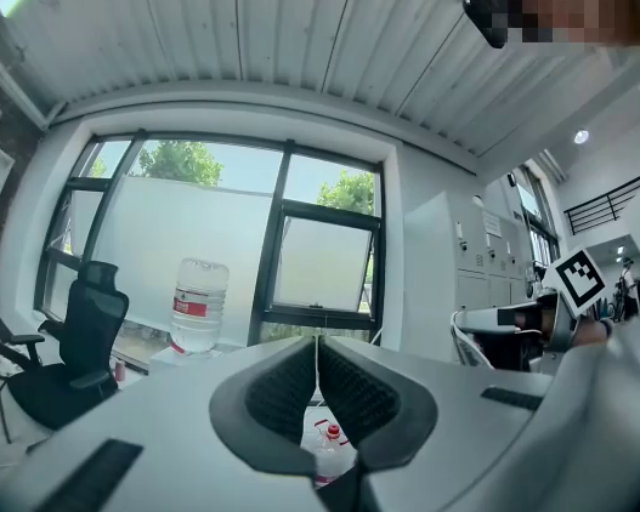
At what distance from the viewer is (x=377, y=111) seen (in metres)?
1.515

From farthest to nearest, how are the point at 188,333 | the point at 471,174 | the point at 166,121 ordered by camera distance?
the point at 471,174 > the point at 166,121 > the point at 188,333

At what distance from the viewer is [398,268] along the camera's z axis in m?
1.365

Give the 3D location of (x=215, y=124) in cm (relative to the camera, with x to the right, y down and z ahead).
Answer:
(-105.8, -133.1, 145.6)

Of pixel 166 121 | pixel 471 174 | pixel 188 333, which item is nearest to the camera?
pixel 188 333

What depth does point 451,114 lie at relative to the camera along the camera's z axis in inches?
55.00

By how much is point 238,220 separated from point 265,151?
31.94 inches

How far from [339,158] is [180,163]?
1.694 metres

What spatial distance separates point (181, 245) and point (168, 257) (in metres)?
0.166

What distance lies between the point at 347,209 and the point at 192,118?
6.128 ft

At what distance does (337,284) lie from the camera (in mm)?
1678

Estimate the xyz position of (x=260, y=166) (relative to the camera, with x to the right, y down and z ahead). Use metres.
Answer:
(-0.590, -0.885, 1.658)

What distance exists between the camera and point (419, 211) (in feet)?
3.972

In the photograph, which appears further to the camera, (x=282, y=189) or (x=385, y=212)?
(x=385, y=212)

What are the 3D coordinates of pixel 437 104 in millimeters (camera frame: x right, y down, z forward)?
(1204, -1518, 1340)

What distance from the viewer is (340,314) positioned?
151.3cm

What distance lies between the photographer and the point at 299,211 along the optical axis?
1556 mm

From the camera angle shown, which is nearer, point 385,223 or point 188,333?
point 188,333

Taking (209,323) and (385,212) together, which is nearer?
(209,323)

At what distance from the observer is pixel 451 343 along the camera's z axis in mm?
782

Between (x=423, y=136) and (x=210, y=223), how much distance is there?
7.585 ft

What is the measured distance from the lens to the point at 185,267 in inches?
29.93

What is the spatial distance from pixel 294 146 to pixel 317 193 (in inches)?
22.28
